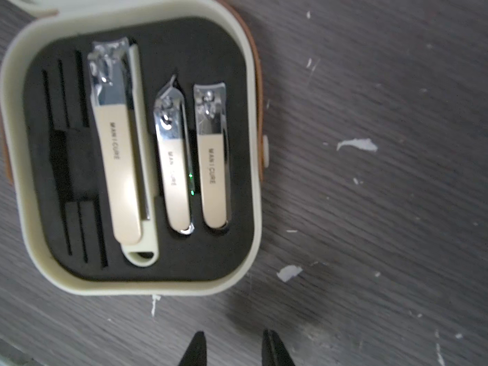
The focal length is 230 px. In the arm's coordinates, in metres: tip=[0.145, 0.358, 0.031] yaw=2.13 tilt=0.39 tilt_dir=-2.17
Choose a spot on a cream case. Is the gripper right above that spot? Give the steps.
Cream case: at (190, 38)
Going straight down, the gripper lands at: (251, 315)
Error right in the picture: about -0.023 m
Error up in the picture: about 0.111 m
Picture right, in the arm's axes = (cos(yaw), sin(yaw)) = (cos(2.13), sin(2.13)) = (-0.531, 0.848)
Picture up, in the arm's axes = (-sin(yaw), cos(yaw)) = (-0.848, -0.531)
Move = error right * picture right + error up * picture up = -0.023 * (-0.531, 0.848) + 0.111 * (-0.848, -0.531) = (-0.082, -0.078) m
Goal = tip + move = (0.145, 0.358) + (-0.082, -0.078) = (0.063, 0.280) m
Length of the move = sqrt((-0.082)^2 + (-0.078)^2) = 0.113 m
Lined up (within 0.02 m)? 0.113 >= 0.02, so no
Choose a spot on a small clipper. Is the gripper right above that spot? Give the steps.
Small clipper: at (208, 94)
Going straight down, the gripper lands at: (251, 315)
Error right in the picture: about -0.016 m
Error up in the picture: about 0.091 m
Picture right, in the arm's axes = (cos(yaw), sin(yaw)) = (cos(2.13), sin(2.13)) = (-0.531, 0.848)
Picture up, in the arm's axes = (-sin(yaw), cos(yaw)) = (-0.848, -0.531)
Move = error right * picture right + error up * picture up = -0.016 * (-0.531, 0.848) + 0.091 * (-0.848, -0.531) = (-0.069, -0.062) m
Goal = tip + move = (0.145, 0.358) + (-0.069, -0.062) = (0.076, 0.296) m
Length of the move = sqrt((-0.069)^2 + (-0.062)^2) = 0.093 m
Lined up (within 0.02 m)? 0.093 >= 0.02, so no
